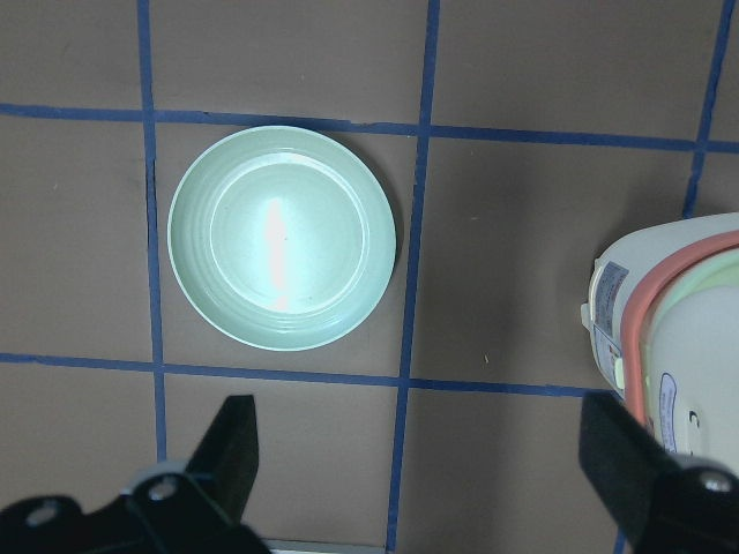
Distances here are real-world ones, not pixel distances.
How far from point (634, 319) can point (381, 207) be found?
232mm

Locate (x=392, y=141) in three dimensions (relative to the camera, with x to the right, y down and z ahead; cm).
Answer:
(1.5, -11.9, 47.3)

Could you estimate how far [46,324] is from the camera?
51.1 centimetres

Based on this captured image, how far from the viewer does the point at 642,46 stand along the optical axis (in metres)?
0.46

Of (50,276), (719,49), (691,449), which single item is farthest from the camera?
(50,276)

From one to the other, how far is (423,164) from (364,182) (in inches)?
2.17

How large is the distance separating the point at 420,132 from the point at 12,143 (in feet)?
1.21

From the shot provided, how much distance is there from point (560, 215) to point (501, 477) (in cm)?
26.1

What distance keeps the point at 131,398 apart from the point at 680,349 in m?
0.47

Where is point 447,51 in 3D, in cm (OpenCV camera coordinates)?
(6.3, -19.4, 46.0)

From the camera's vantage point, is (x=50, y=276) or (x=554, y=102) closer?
(x=554, y=102)

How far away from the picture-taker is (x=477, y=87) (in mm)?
464

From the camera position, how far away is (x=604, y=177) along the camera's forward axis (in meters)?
0.47

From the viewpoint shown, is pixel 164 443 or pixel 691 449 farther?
pixel 164 443

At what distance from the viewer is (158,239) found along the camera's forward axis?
49.3 centimetres

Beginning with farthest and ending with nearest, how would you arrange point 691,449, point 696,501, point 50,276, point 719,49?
1. point 50,276
2. point 719,49
3. point 691,449
4. point 696,501

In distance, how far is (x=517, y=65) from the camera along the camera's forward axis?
460 mm

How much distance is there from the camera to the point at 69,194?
0.49 metres

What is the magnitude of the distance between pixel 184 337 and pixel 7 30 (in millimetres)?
311

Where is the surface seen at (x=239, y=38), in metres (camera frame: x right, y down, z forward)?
(-0.117, -0.205, 0.461)

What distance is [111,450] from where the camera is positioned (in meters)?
0.53

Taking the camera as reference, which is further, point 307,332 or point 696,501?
point 307,332

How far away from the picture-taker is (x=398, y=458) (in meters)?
0.53
